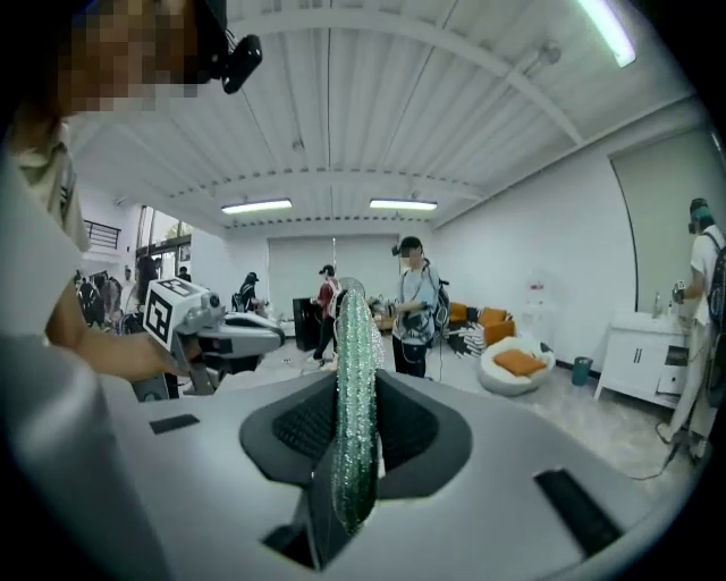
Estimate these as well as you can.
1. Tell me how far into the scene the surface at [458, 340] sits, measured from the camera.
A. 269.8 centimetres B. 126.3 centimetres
A
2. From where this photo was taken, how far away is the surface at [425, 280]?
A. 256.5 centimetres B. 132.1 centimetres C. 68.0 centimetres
B
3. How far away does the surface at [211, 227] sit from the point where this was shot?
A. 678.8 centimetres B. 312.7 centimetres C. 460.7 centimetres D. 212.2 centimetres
B
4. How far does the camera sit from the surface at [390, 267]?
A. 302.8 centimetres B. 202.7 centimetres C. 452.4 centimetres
C
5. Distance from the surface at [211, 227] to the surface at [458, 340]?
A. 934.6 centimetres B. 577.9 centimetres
B
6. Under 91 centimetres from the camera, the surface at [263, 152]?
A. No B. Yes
A
